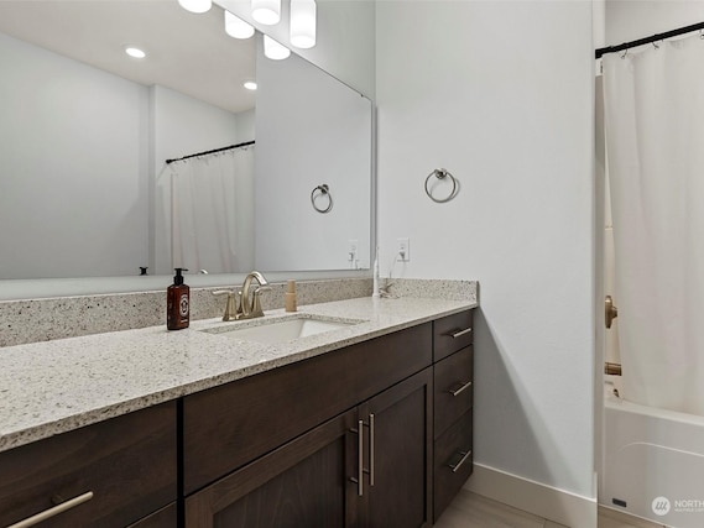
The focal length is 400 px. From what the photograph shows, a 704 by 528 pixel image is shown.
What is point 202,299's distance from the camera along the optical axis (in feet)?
4.21

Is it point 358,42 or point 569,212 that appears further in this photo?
point 358,42

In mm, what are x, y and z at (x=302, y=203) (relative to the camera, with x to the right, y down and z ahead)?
(-222, -270, 1784)

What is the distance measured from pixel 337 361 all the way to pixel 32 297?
2.47 feet

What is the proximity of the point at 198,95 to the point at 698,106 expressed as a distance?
196 centimetres

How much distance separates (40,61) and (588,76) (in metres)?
1.81

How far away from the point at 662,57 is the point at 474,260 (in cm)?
114

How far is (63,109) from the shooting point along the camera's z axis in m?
0.99

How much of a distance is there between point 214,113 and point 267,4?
0.46 meters

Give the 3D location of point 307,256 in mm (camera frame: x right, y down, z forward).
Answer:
(-200, -33, 1786)

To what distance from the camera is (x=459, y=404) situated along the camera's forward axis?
1.65 meters

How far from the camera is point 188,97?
129 centimetres

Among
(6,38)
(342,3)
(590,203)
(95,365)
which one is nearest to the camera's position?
(95,365)

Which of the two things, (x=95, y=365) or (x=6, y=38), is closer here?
(x=95, y=365)

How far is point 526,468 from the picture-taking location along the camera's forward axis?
171cm

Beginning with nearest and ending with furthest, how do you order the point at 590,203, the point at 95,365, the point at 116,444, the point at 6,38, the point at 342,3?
the point at 116,444 < the point at 95,365 < the point at 6,38 < the point at 590,203 < the point at 342,3

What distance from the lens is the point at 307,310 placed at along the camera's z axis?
5.02 feet

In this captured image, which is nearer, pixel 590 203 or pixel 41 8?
pixel 41 8

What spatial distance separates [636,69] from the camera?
1.73 metres

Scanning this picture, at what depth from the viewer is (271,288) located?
1.53 m

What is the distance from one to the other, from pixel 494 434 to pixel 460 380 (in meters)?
0.34

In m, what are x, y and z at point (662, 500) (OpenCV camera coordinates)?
(1.24, 0.94, 1.61)

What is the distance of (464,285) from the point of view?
1.82m
